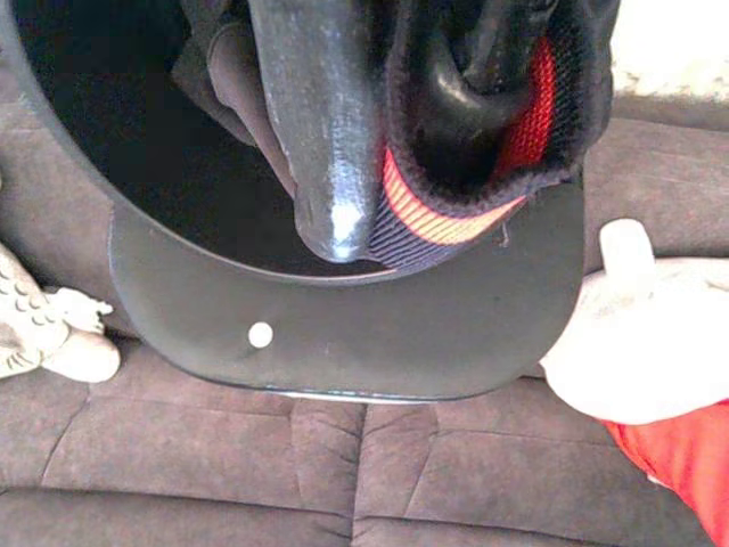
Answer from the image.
Operator: I'm trying to figure out if the spot at <163, 380> or the spot at <142, 333> is closer to the camera. Which?
Robot: That's the spot at <142, 333>.
Operator: How far back from the spot at <523, 347> is the spot at <89, 313> along the optical axis?
Robot: About 0.434 m further away.
Operator: Depth of the spot at <423, 500> from the viewer?
Robot: The camera is 0.834 m from the spot at <423, 500>.
Operator: Between the spot at <142, 333> and the spot at <423, 500>, what's the distance?
Robot: 0.644 m
